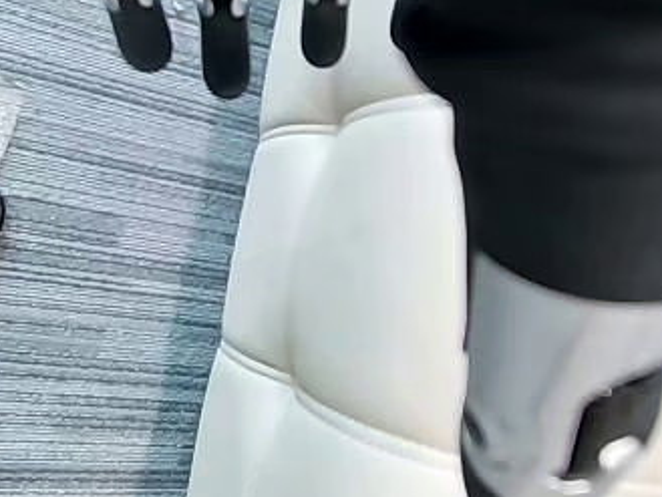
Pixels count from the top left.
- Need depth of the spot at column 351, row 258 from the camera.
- approx. 0.392 meters
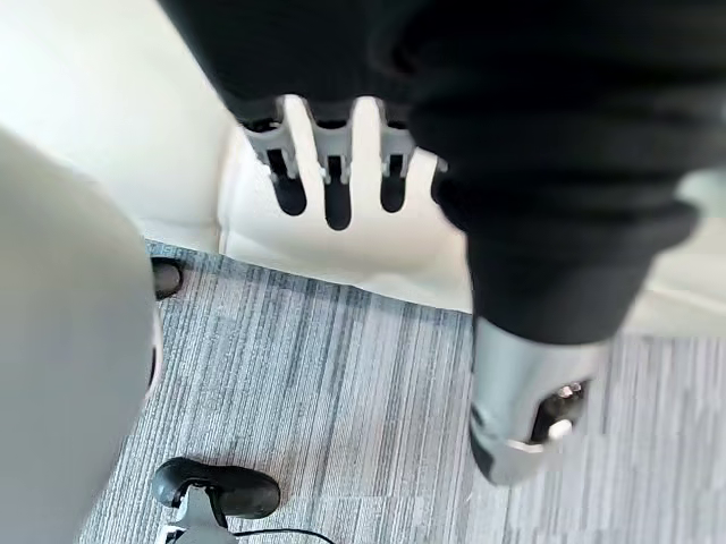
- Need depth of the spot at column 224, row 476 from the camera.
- approx. 0.537 meters
